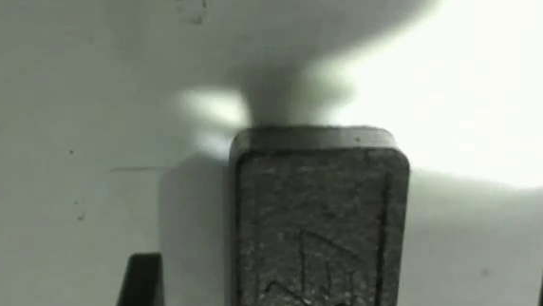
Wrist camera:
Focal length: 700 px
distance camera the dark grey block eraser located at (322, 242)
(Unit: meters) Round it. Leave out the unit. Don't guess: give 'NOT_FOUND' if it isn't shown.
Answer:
0.22
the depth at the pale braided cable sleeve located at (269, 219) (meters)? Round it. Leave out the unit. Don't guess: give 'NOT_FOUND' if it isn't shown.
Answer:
NOT_FOUND
